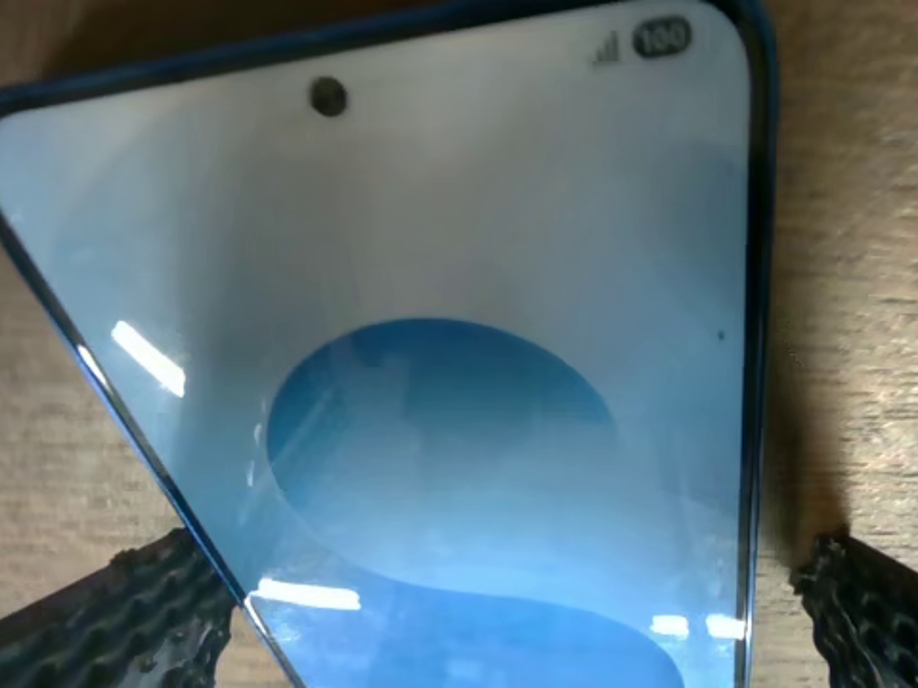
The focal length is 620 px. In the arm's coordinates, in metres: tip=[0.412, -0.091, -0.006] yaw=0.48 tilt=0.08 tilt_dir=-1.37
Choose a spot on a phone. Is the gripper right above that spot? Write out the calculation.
Phone: pixel (385, 237)
Spot straight below the gripper: (526, 565)
Offset right in the picture ≈ -0.015 m
Offset up in the picture ≈ 0.054 m
Picture right, in the arm's axes = (cos(yaw), sin(yaw)) = (cos(0.48), sin(0.48)) = (0.887, 0.462)
Picture up, in the arm's axes = (-sin(yaw), cos(yaw)) = (-0.462, 0.887)
Move = offset right × picture right + offset up × picture up = -0.015 × (0.887, 0.462) + 0.054 × (-0.462, 0.887) = (-0.038, 0.041) m
Goal = tip + move = (0.412, -0.091) + (-0.038, 0.041) = (0.374, -0.050) m
Distance to move = √((-0.038)² + 0.041²) = 0.056 m
Lined up (within 0.02 m)? 0.056 ≥ 0.02, so no
